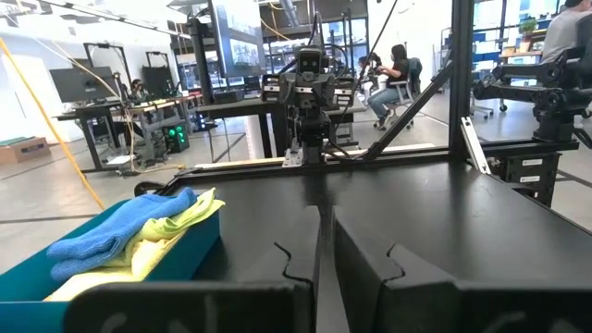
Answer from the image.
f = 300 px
[request] left or right of the gripper, the blue towel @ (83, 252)?
[reply] left
[request] Quick check: fingertips to the blue towel, along the approach axis, how far? [cm]
[reply] 19cm
[request] In the robot's wrist image, does the tool tip move up or down to aim at the blue towel?
[reply] down
